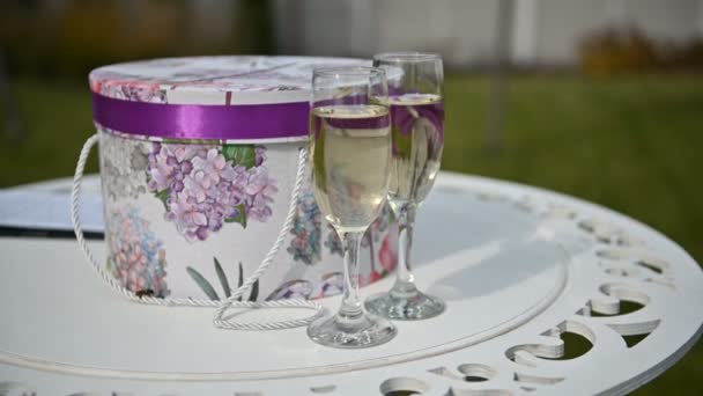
Estimate the camera's range to the champagne flute at column 349, row 184. -> 85.3 cm
Between the white rope handle at column 205, row 302 and the purple satin ribbon at column 204, row 118, how far is it? -> 14.6 cm
Which one is closer up, the surface at column 368, row 131 or the white rope handle at column 205, row 302? -> the surface at column 368, row 131
Along the viewing direction, how far away is the round floral hat box at column 217, row 180? -> 95.3 cm
Is the gap between the camera and the surface at column 399, row 124 smaller than 160 cm? -> yes
what is distance of the purple satin ribbon at column 204, row 118 to the camera -> 94.6 cm
So is the surface at column 93, row 285 further from the camera than 200 cm, would you say? -> no
Where along the depth axis is the surface at column 313, row 288, counting from the camera? -> 99.8 cm
